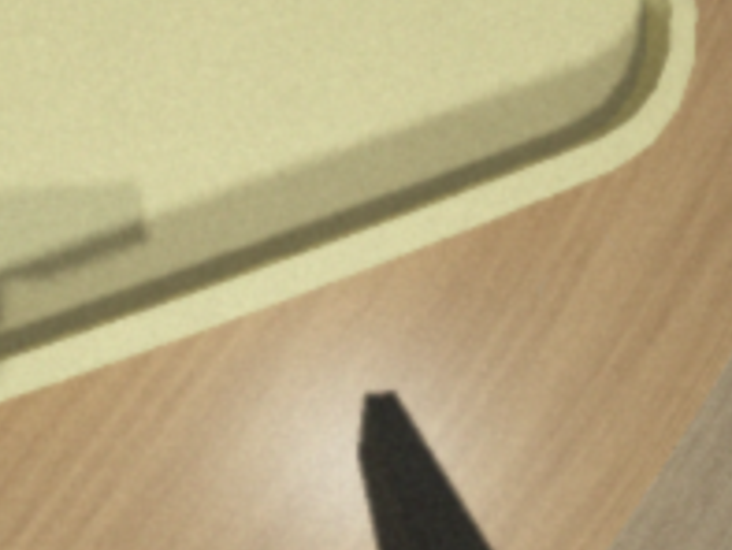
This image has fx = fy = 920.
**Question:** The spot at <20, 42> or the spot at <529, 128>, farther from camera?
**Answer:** the spot at <529, 128>

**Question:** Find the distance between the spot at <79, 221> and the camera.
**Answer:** 18.3 cm

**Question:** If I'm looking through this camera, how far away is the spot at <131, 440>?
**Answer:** 19.2 cm

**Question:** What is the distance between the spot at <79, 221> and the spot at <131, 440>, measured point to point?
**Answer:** 4.9 cm

